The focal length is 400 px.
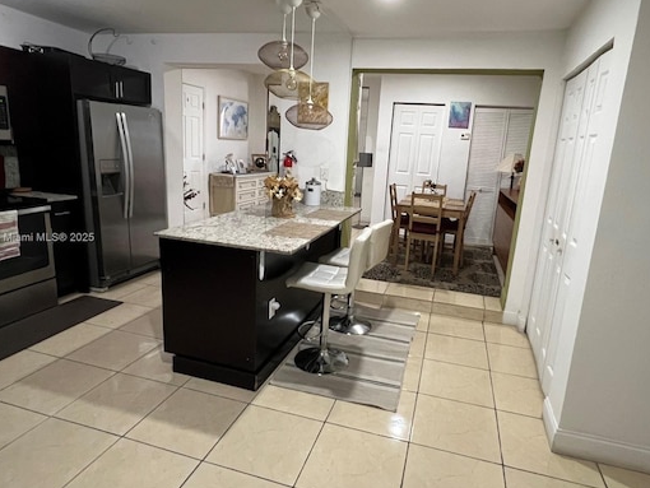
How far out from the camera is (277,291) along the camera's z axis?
257 centimetres

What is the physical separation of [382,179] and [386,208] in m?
0.47

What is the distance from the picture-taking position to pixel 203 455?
1.89 m

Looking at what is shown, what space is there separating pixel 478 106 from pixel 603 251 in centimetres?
448

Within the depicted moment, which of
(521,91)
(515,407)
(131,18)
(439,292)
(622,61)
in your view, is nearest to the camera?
(622,61)

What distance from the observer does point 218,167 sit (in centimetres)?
638

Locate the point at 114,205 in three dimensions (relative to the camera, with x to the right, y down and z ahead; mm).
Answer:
(-1893, -347, 3684)

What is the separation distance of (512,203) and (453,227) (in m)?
0.72

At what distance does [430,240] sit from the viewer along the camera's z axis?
4595 mm

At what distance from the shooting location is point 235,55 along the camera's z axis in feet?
12.4

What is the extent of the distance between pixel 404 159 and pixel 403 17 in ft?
10.7

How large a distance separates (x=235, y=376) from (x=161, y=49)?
3.31 m

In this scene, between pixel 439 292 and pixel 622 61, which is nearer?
pixel 622 61

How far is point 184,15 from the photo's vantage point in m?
3.28

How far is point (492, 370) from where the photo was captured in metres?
2.75

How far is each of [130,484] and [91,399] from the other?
734 mm

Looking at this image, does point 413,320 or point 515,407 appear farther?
point 413,320

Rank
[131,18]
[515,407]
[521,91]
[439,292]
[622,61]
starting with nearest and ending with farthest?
[622,61]
[515,407]
[131,18]
[439,292]
[521,91]

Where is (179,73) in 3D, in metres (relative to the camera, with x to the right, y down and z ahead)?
(-1.52, -1.79, 4.24)

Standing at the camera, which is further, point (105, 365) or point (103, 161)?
point (103, 161)

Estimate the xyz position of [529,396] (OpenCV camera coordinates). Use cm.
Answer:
(127, 94, 245)

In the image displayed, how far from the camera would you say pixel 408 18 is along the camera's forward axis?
2926 mm

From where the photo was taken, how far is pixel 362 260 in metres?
2.39
